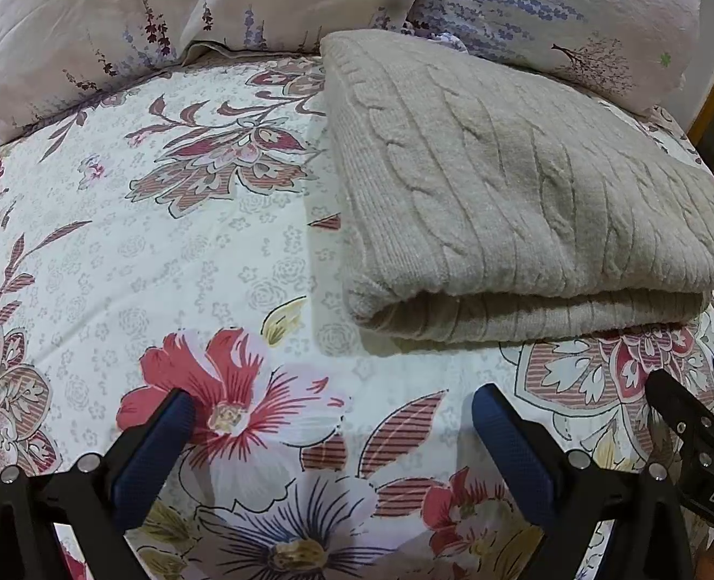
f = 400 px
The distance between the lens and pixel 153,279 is 16.2 cm.
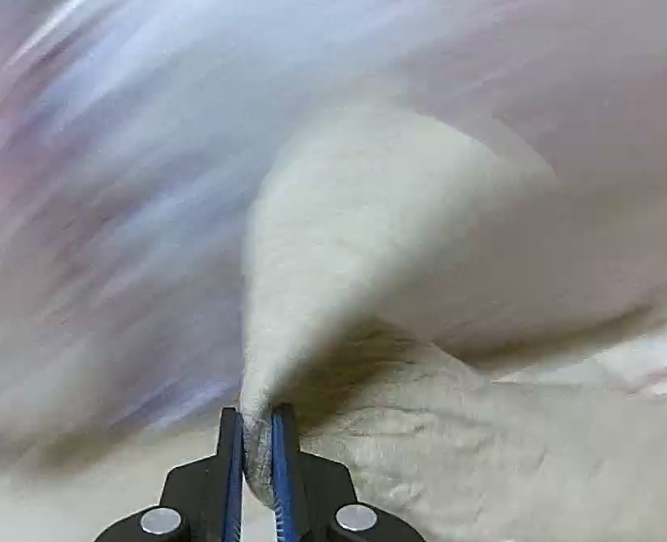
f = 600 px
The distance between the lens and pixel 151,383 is 33.6 cm.
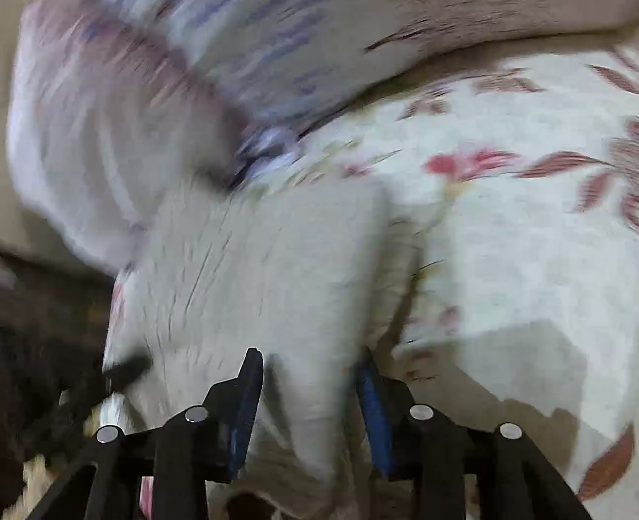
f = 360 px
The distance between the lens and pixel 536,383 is 9.9 cm.
